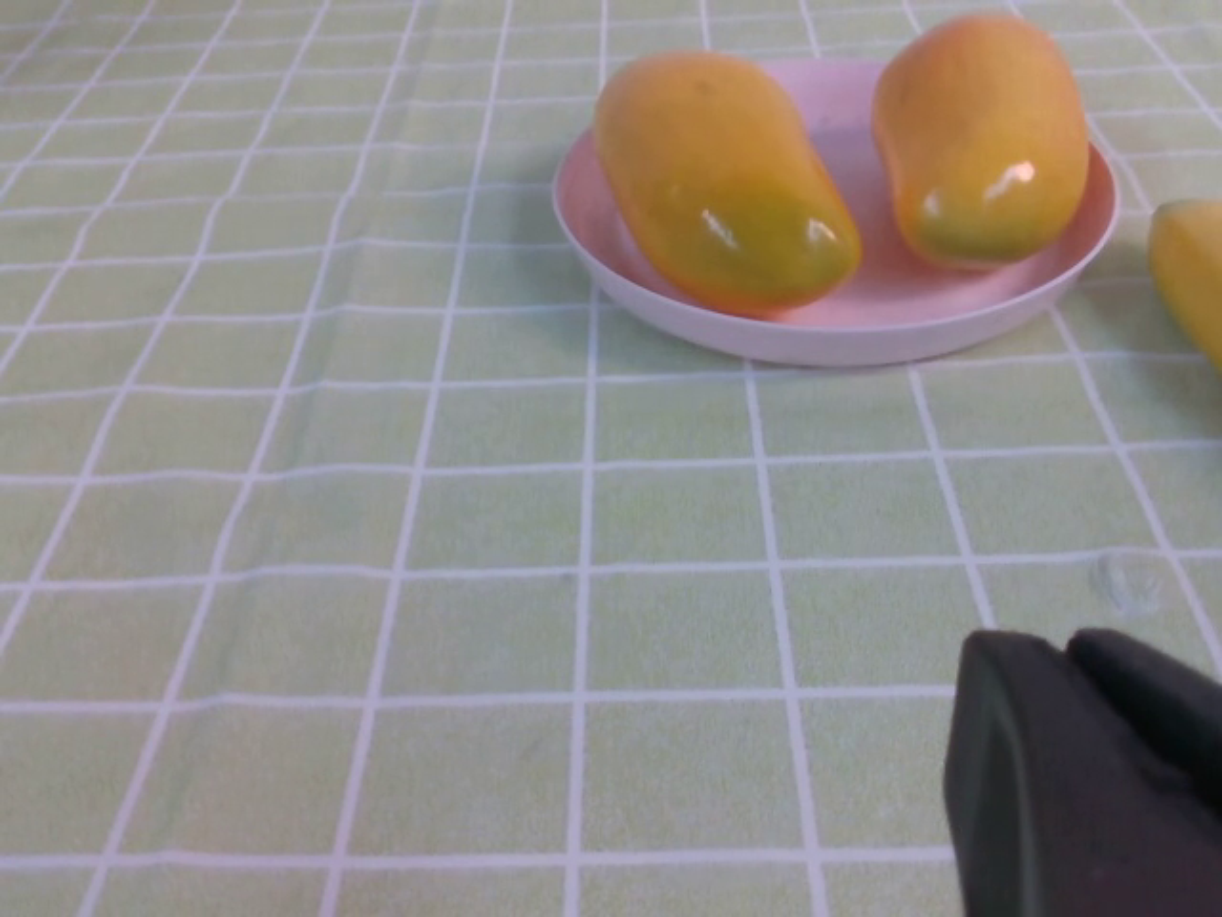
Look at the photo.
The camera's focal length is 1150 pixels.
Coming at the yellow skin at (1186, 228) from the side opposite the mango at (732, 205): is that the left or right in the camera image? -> right
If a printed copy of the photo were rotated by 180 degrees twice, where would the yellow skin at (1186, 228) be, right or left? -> right
